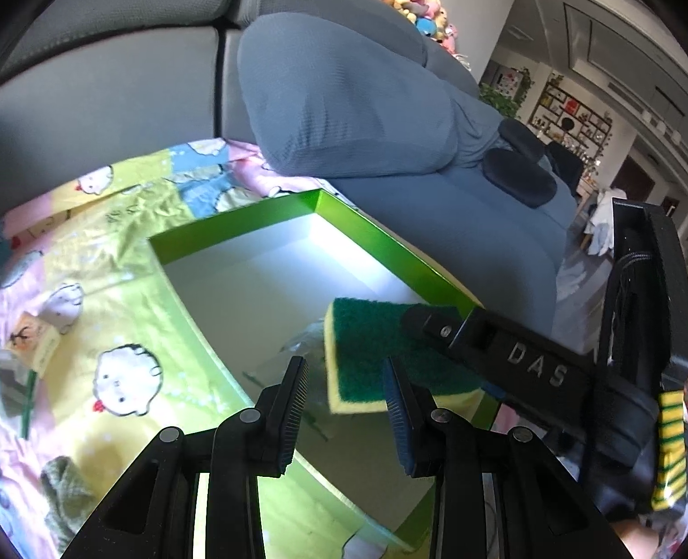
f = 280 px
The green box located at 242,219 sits 0.239 m from the camera.
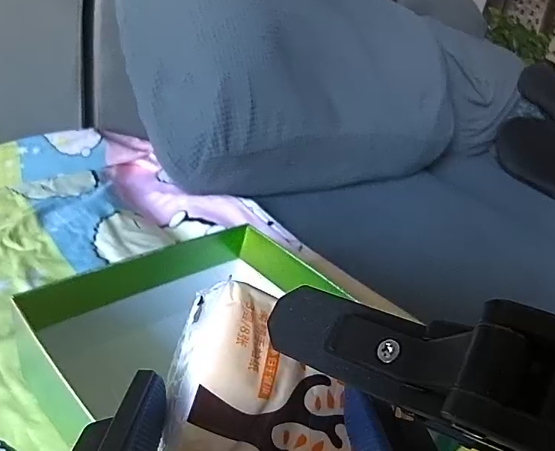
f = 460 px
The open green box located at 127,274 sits 0.286 m from the camera.
